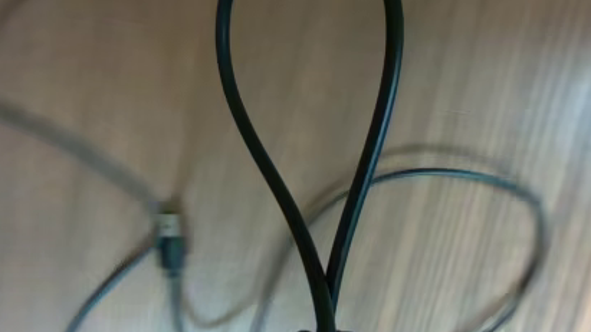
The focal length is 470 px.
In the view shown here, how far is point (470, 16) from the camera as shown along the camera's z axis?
224mm

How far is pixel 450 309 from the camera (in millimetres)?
247

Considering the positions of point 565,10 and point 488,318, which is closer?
point 565,10

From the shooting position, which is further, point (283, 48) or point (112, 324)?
point (112, 324)

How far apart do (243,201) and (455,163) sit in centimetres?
11.1

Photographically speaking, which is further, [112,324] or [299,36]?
[112,324]

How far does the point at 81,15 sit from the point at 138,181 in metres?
0.084

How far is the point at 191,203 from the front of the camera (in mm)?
243

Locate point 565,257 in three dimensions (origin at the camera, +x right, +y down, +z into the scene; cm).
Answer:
(14.7, 5.0, 24.1)

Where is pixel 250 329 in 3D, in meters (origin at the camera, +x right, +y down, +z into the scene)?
(-0.024, 0.089, 0.253)

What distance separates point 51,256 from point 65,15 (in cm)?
12.2

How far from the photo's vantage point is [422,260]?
244mm

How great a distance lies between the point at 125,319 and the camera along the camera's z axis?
25.4 cm

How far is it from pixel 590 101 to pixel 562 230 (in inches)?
2.71

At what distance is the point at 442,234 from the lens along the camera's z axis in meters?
0.241

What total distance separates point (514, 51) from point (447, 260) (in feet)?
0.370

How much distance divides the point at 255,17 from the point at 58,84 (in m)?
0.102

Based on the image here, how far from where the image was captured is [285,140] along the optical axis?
23.7 cm

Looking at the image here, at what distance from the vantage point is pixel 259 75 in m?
0.232

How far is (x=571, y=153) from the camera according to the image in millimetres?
232

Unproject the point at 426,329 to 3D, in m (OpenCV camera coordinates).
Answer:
(0.072, 0.090, 0.249)
